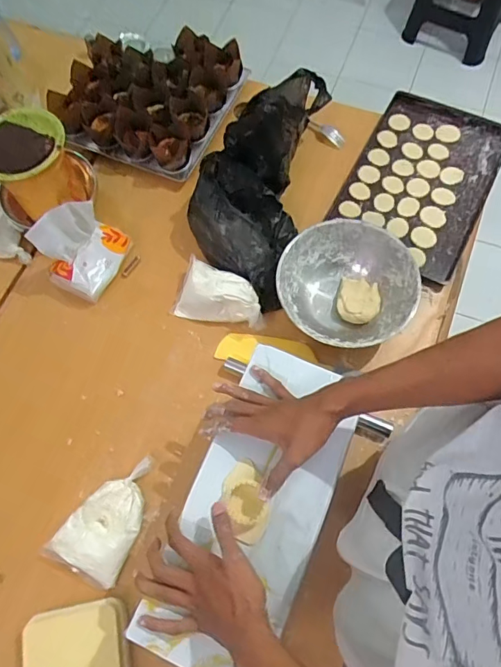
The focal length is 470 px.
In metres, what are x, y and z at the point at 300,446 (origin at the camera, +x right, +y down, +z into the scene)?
(0.055, 0.123, 0.512)

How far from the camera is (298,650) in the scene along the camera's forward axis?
0.618 metres

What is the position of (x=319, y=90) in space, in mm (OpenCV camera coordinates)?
(123, -435, 842)

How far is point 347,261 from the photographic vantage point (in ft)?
2.684

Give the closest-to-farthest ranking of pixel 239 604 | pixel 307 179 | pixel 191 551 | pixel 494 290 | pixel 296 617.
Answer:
pixel 239 604 → pixel 191 551 → pixel 296 617 → pixel 307 179 → pixel 494 290

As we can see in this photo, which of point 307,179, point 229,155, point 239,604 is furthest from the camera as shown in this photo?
point 307,179

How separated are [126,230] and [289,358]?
0.430 m

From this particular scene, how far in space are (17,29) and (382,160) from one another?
0.815 m

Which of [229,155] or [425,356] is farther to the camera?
[229,155]

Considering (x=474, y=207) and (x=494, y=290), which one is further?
(x=494, y=290)

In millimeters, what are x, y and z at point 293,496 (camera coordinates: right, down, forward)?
(52, 197, 572)

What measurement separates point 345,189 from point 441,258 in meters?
0.216

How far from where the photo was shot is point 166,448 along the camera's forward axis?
731mm

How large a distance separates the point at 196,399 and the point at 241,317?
0.154 meters

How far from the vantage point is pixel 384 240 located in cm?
77.2

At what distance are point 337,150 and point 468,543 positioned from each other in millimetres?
773

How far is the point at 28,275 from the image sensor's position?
2.762 feet

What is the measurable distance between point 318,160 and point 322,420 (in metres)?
0.626

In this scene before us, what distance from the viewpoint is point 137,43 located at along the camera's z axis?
96.0cm

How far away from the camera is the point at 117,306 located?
81.3cm

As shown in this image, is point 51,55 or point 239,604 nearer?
point 239,604

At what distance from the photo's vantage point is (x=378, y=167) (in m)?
0.888

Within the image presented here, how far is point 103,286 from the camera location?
80.1 cm
